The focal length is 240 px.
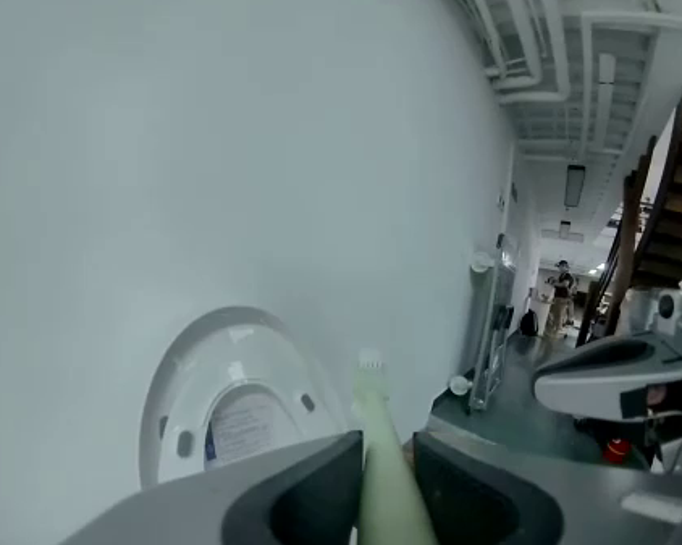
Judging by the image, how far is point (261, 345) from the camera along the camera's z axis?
0.432 metres

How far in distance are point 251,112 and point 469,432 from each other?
160.7 centimetres

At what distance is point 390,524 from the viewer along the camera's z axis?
63mm

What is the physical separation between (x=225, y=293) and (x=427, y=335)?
0.892m

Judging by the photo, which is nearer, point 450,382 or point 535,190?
point 450,382

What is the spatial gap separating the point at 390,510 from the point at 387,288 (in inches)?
28.87

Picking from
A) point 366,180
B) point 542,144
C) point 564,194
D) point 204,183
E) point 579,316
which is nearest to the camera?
point 204,183

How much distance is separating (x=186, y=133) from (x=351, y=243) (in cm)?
43.7

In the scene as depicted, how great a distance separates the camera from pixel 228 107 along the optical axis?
0.409 meters

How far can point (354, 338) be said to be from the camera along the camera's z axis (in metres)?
0.700

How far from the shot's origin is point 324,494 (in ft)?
0.223

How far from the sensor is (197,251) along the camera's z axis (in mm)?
408

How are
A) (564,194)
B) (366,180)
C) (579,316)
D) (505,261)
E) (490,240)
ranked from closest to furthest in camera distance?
1. (366,180)
2. (505,261)
3. (490,240)
4. (564,194)
5. (579,316)

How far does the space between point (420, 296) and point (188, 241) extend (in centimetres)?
82.6

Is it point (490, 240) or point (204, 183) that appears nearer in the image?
point (204, 183)

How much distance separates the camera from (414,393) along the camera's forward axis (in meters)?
1.049

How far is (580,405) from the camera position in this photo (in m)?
0.104

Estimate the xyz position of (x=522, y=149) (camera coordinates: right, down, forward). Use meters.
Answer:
(1.877, -1.414, 2.120)

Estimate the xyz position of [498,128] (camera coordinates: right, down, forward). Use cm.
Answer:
(110.1, -111.2, 148.6)

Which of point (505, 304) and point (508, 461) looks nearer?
point (508, 461)

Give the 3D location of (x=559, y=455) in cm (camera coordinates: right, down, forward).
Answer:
(115.1, 94.9, 75.5)

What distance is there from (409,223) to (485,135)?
1080mm

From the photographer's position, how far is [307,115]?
1.708 ft
